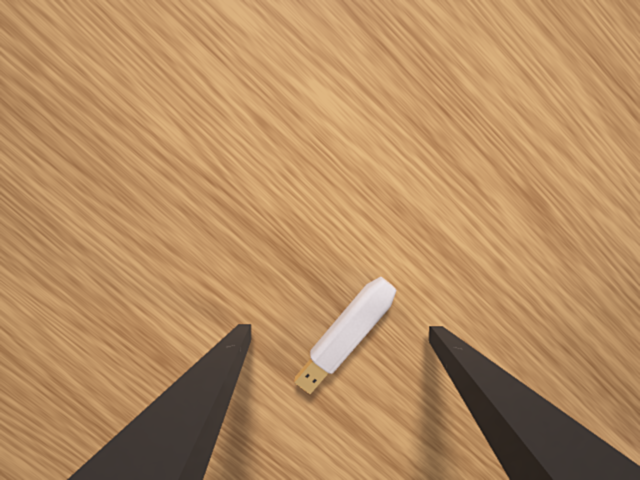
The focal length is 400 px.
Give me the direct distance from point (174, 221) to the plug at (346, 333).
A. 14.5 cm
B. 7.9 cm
B.
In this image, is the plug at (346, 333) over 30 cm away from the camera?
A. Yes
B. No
B.
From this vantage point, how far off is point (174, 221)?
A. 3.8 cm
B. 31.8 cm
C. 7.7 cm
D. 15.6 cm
D.
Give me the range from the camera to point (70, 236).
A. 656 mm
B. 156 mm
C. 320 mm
B.
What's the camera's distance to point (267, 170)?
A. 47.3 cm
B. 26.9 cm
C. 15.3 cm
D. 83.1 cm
C.
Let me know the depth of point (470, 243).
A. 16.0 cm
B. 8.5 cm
A.
